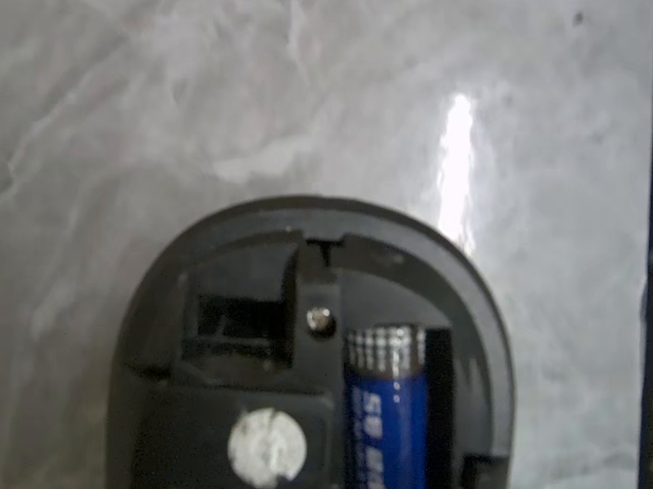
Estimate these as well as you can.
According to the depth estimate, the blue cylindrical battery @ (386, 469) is 7.4 cm from the camera.
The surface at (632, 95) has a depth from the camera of 13.4 cm.
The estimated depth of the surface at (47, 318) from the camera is 11.0 cm.
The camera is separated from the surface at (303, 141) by 12.2 cm.
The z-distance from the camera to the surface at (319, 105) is 12.3 cm.
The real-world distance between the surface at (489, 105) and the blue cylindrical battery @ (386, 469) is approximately 8.9 cm.
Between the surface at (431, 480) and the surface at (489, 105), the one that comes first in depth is the surface at (431, 480).
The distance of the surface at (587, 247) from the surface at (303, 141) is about 7.4 cm.
